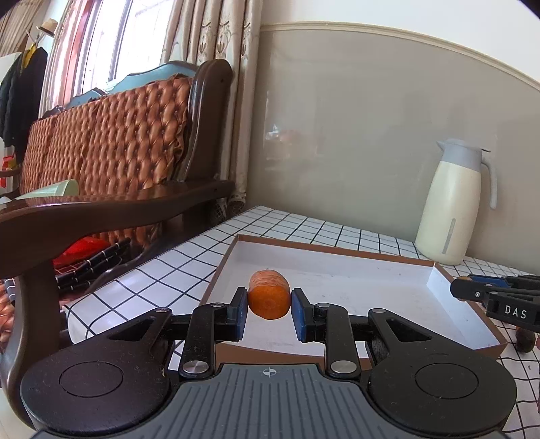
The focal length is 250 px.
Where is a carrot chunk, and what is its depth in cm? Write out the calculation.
Location: (269, 297)
Edges: (248, 294), (290, 294)
Apparent span = 290 - 248 = 42 px
Physical span ≈ 2.2 cm
Depth = focal length × physical span / apparent span = 250 × 2.2 / 42 = 13.1 cm
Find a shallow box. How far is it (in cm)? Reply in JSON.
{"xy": [439, 270], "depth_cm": 33.9}
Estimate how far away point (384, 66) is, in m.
0.498
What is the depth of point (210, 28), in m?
0.548
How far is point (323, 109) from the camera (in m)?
0.599
